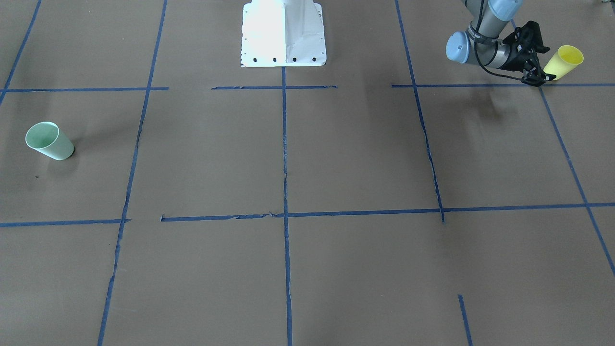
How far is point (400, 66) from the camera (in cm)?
105.7
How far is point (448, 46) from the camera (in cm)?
89.4
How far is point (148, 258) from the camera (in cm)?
77.9
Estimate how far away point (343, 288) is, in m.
0.771
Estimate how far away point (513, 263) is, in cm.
81.0
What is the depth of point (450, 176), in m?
0.902
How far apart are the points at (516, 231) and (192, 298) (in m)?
0.809
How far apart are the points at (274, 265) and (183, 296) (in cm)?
21.5
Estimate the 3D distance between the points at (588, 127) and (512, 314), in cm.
63.1
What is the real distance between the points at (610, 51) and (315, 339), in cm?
133.5
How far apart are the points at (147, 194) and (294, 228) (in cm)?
38.6
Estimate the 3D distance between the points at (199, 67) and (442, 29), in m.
0.815
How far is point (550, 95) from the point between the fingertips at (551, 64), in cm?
11.8
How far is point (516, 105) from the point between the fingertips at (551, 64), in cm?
13.7
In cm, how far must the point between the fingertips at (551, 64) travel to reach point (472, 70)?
20.4
